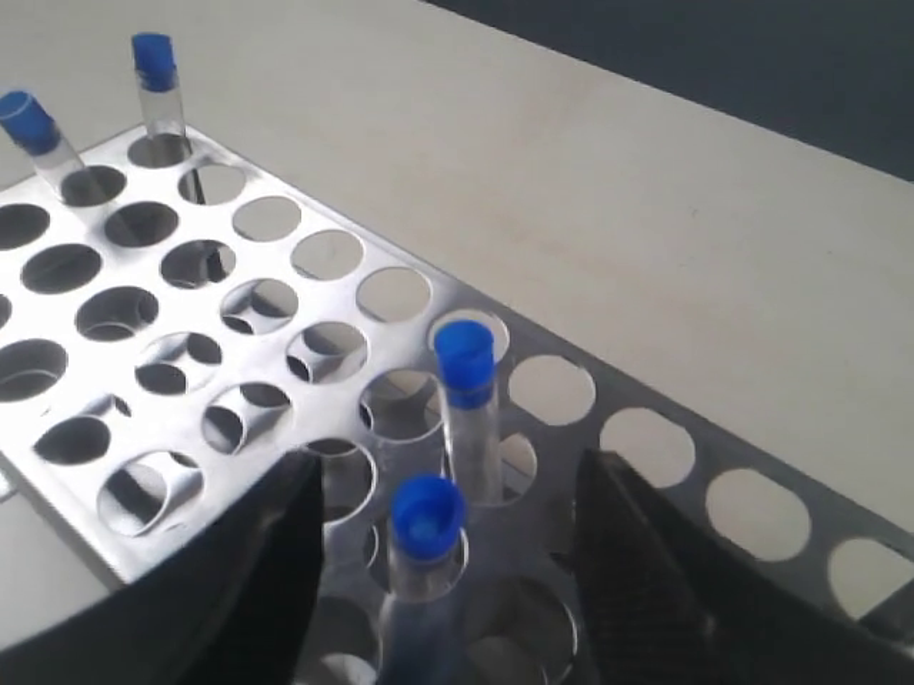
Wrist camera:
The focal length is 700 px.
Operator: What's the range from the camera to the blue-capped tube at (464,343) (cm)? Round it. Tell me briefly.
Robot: It's about 14 centimetres away.
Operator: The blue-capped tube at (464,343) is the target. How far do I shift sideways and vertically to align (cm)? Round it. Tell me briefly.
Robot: Jog 0 centimetres right and 2 centimetres up.
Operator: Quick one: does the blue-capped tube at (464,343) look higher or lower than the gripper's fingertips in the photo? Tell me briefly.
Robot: In the photo, the blue-capped tube at (464,343) appears higher than the gripper's fingertips.
